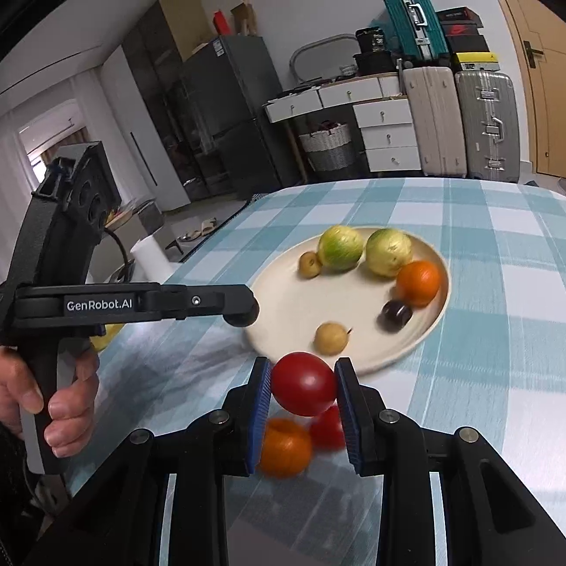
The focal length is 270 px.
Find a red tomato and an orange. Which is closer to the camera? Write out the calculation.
Red tomato: pixel (302, 382), depth: about 11.2 cm
Orange: pixel (419, 280), depth: about 20.5 cm
Depths: 11.2 < 20.5
Closer to the camera: red tomato
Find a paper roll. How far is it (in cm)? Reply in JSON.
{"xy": [148, 254], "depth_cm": 58.7}
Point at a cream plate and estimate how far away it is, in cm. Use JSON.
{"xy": [293, 303], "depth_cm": 27.9}
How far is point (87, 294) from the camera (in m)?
0.099
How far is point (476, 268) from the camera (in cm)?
23.6
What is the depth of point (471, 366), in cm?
16.8
